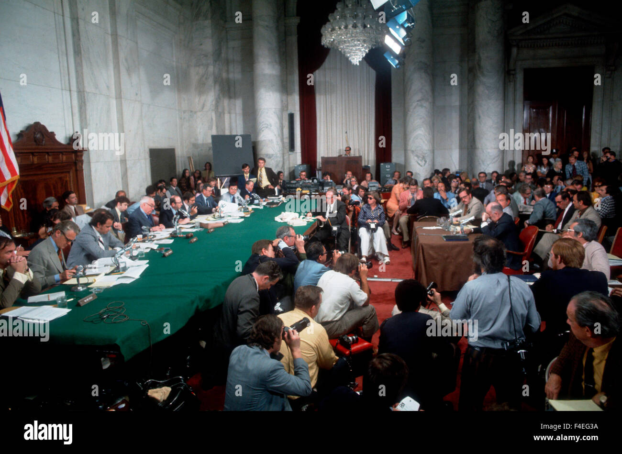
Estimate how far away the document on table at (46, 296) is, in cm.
360.5
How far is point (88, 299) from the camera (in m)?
3.523
